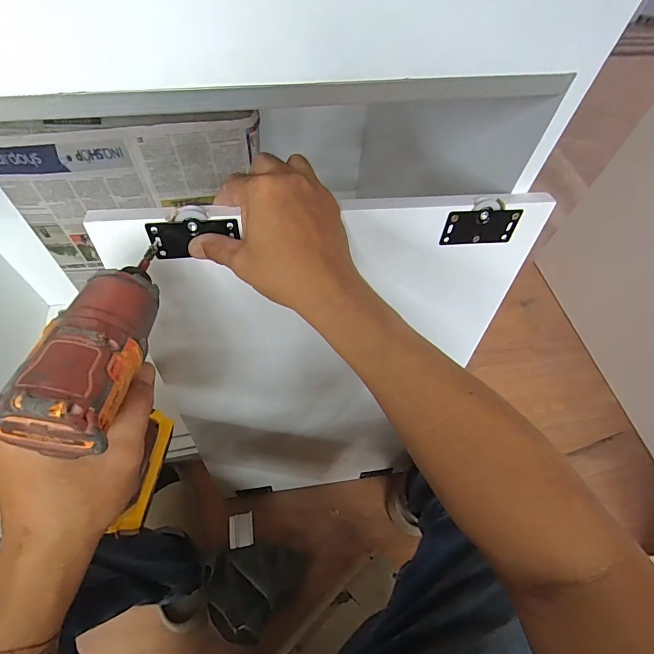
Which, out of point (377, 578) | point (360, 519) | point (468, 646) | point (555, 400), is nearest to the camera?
point (468, 646)

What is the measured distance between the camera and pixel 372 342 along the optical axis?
258 mm

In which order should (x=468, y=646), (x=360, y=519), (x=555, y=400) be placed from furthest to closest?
(x=555, y=400)
(x=360, y=519)
(x=468, y=646)

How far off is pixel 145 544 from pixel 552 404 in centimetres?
97.6

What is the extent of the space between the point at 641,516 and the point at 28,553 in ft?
3.480

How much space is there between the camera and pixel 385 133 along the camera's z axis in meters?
0.633

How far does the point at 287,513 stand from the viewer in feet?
2.672

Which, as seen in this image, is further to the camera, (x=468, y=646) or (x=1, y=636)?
(x=468, y=646)

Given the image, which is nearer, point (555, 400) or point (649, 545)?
point (649, 545)

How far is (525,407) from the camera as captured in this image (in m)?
1.006

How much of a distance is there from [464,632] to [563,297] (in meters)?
1.373

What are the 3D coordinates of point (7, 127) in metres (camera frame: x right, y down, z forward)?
(-0.423, -0.263, 0.502)

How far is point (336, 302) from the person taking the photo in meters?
0.262

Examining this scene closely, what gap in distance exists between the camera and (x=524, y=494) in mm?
228

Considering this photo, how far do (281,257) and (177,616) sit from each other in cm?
74.5

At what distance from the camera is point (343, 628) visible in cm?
51.9

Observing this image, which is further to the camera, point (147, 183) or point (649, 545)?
point (649, 545)

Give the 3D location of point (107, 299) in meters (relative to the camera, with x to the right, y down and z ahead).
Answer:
(-0.134, -0.017, 0.231)

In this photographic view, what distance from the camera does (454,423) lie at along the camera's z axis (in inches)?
9.74

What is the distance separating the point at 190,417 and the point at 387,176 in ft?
1.698

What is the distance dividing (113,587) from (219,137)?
655mm

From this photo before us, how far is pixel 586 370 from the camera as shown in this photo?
3.295ft

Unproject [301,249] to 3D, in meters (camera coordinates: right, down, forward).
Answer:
(-0.018, -0.054, 0.263)
